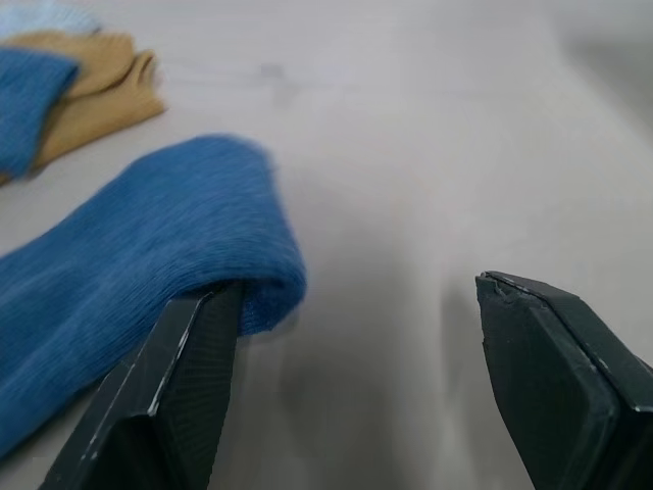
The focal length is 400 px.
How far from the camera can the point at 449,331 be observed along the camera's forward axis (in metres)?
0.113

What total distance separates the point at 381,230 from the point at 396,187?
25 millimetres

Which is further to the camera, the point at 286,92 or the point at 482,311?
the point at 286,92

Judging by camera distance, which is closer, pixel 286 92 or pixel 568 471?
pixel 568 471

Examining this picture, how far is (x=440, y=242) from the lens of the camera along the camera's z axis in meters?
0.133

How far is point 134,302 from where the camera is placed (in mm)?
86

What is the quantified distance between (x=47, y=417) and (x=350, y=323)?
7.7 cm

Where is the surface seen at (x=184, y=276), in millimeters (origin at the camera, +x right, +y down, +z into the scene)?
(-28, 6, 82)

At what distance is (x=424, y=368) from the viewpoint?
0.348 ft

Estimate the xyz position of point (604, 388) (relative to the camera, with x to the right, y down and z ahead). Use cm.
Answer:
(4.2, 2.1, 5.9)

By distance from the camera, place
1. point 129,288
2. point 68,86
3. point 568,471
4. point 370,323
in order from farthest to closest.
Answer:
1. point 68,86
2. point 370,323
3. point 129,288
4. point 568,471

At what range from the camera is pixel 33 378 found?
0.291 ft

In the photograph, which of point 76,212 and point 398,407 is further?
point 76,212

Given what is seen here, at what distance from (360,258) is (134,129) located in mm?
138

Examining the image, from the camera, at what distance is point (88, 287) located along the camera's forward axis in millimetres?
105

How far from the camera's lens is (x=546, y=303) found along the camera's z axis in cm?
7.5

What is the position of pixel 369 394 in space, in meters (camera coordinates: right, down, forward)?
(0.012, 0.038, 0.102)

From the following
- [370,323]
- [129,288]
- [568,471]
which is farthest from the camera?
[370,323]

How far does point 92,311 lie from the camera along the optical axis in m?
0.092

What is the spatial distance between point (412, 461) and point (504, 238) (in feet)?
0.254

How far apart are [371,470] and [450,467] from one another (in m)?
0.018

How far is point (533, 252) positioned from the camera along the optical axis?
12.8 cm

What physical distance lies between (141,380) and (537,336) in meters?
0.067
